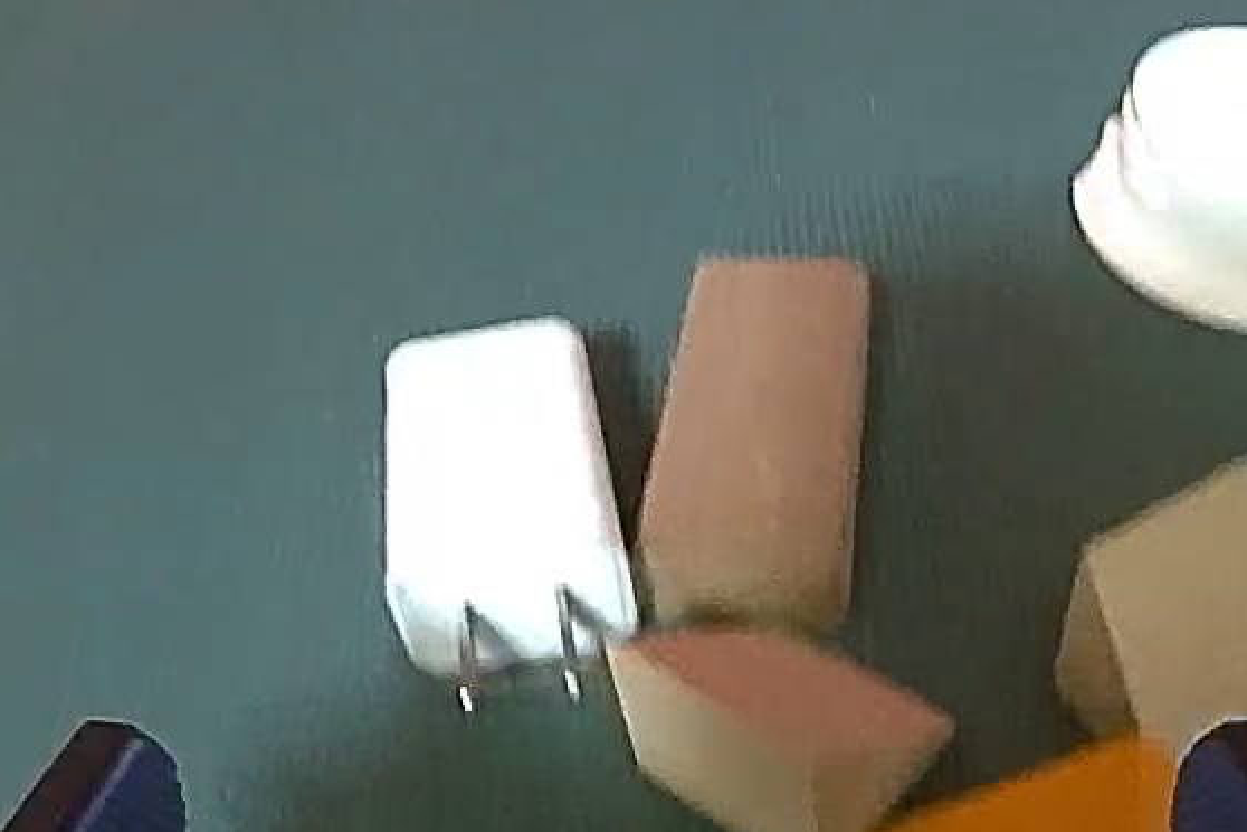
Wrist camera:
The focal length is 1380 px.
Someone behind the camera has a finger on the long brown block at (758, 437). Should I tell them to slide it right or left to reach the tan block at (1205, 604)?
right
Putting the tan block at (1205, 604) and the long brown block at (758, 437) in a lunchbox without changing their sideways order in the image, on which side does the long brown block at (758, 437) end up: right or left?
left
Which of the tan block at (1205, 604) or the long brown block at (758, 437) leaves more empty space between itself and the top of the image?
the tan block
